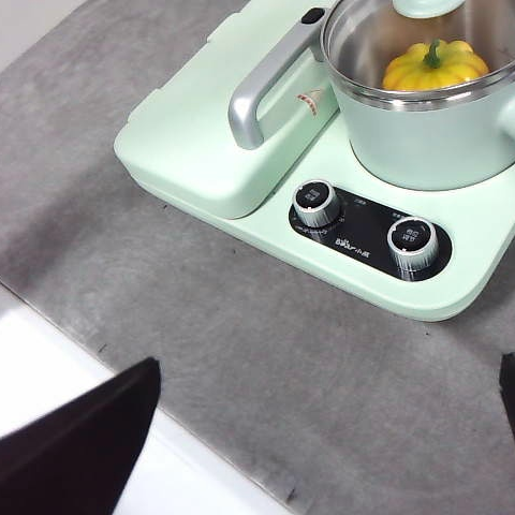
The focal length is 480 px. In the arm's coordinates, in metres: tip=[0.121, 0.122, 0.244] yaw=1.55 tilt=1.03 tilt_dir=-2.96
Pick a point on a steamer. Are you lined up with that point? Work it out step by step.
Steamer: at (437, 145)
Going straight down, the gripper lands at: (441, 513)
Offset right in the picture ≈ 0.037 m
Offset up in the picture ≈ 0.201 m
Picture right, in the arm's axes = (cos(yaw), sin(yaw)) = (cos(1.55), sin(1.55)) = (0.021, 1.000)
Picture up, in the arm's axes = (-sin(yaw), cos(yaw)) = (-1.000, 0.021)
Move = offset right × picture right + offset up × picture up = 0.037 × (0.021, 1.000) + 0.201 × (-1.000, 0.021) = (-0.200, 0.041) m
Goal = tip + move = (0.121, 0.122) + (-0.200, 0.041) = (-0.079, 0.163) m
Distance to move = √((-0.200)² + 0.041²) = 0.204 m
Lined up (within 0.02 m)? 0.204 ≥ 0.02, so no
